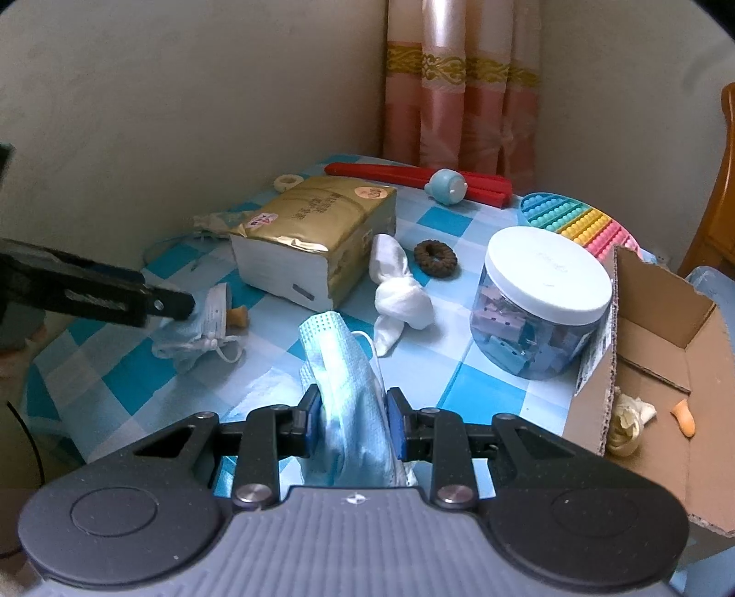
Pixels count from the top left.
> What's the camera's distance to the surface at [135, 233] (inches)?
roughly 12 inches
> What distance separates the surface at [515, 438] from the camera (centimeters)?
roughly 8 centimeters
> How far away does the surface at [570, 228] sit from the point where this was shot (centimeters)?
roughly 37 centimeters
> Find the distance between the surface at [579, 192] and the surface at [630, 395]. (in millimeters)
roughly 972 millimeters
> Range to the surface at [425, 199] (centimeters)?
roughly 42 centimeters
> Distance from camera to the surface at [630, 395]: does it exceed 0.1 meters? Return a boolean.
true
